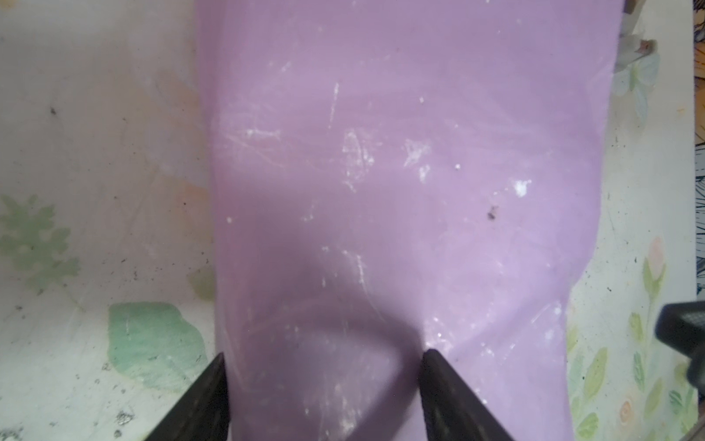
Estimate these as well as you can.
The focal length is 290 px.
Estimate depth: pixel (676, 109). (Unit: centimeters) Pixel (676, 109) sits 38.4 centimeters from the camera.
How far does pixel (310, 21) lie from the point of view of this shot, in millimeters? Pixel (310, 21) has a depth from the camera of 64 millimeters.
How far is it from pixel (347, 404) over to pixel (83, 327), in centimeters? Measured point to point, pixel (347, 404) and pixel (83, 327) are 11.0 centimeters apart.
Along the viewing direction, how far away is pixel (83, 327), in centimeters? The z-distance from the camera to pixel (83, 327) is 11.2 centimeters.
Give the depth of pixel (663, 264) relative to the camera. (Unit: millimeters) In camera coordinates, pixel (663, 264) has a depth of 380 millimeters.
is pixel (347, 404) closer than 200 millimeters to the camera Yes.
